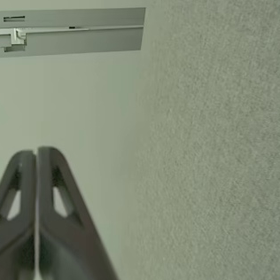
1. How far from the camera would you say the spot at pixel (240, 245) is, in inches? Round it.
10 inches.
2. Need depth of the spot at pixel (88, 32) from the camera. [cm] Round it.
Looks like 73 centimetres.
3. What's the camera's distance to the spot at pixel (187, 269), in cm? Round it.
Its depth is about 33 centimetres.
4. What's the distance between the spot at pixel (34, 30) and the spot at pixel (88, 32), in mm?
Roughly 93 millimetres.
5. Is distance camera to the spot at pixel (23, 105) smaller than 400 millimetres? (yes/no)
No
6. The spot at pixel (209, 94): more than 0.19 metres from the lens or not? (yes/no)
Yes
